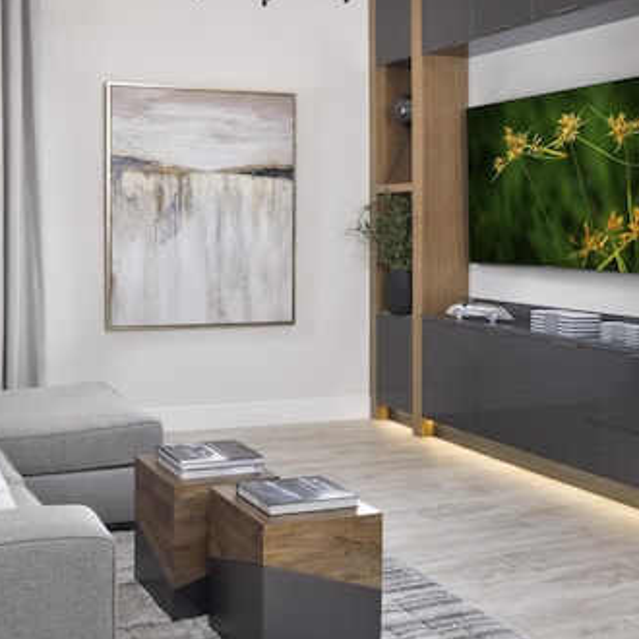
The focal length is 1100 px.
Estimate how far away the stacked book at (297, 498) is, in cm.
298.2
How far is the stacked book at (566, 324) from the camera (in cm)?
514.5
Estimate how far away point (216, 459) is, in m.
3.432
